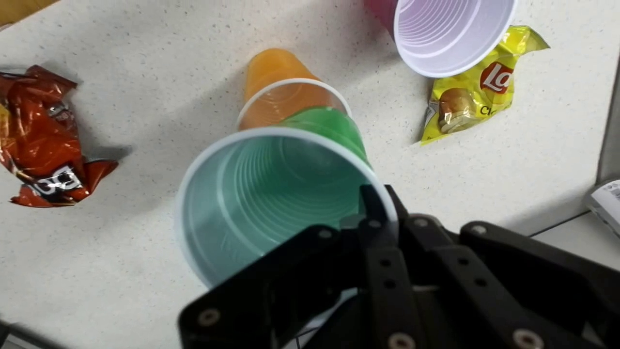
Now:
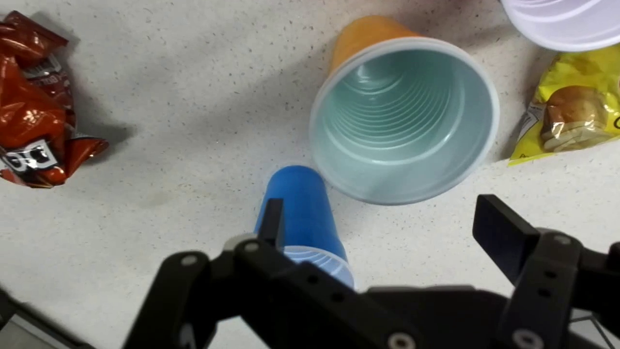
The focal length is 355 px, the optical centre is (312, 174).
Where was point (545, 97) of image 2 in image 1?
[438, 96]
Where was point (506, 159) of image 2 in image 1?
[419, 141]
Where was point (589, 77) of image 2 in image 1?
[461, 82]
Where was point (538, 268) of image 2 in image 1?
on the gripper
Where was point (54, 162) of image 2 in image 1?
[78, 183]
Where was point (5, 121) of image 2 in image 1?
[34, 154]
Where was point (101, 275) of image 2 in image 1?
[95, 283]
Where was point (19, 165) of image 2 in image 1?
[49, 188]
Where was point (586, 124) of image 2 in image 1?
[464, 113]
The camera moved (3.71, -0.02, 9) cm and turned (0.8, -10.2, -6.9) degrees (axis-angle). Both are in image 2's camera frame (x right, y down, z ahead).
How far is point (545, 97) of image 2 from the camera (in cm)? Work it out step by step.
Same point in image 1: (438, 96)
Lens distortion: small
Without the rotation = (438, 96) rotated by (-0.8, 10.2, 6.9) degrees = (523, 116)
Parallax in x = 523 - 545 = -22 px
Pixels from centre = 523 - 312 = 211 px
Depth = (focal length * move right - pixels from centre * move ahead) / parallax = (355 * 3.71 - 211 * 9) / (-22) = (1317.05 - 1899) / (-22) = -581.95 / (-22) = 26.5 cm
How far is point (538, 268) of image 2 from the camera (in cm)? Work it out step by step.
Same point in image 1: it moves with the camera, so can't triangulate
Depth ~ 9.4 cm
